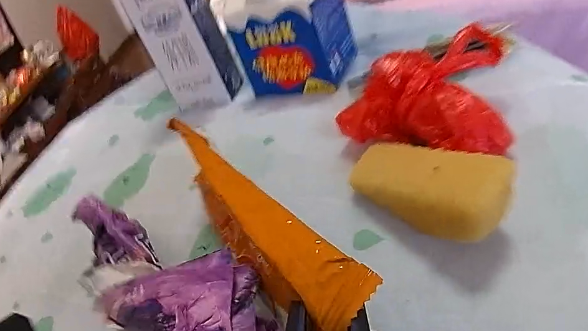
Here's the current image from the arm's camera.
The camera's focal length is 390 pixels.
Knock the orange wrapper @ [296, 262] into the yellow sponge: which way does the yellow sponge go on camera, right or left?
Answer: right
Which vertical rule-of-thirds line is the yellow sponge farther from: right or left?
Answer: left
If pixels are streamed from the bottom row upward, does the yellow sponge arrive after the orange wrapper?
Answer: yes
Which side of the photo, top or bottom, should a crop start from so that the orange wrapper disappears before the yellow sponge?
Answer: bottom
